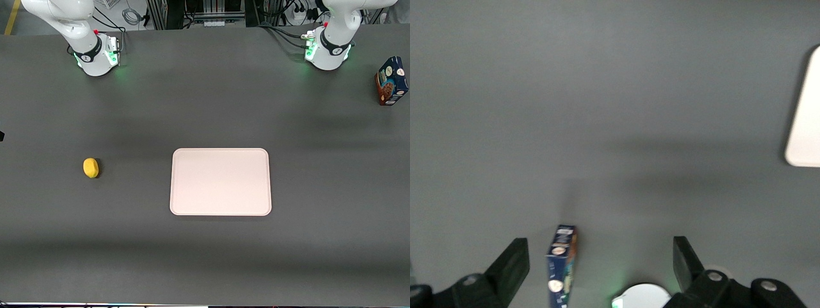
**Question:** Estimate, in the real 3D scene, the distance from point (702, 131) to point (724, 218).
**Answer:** 23.9cm

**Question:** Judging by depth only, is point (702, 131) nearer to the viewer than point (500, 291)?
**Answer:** No

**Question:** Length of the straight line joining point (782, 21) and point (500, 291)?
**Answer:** 60.2cm

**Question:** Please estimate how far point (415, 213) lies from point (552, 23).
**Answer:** 56.7cm

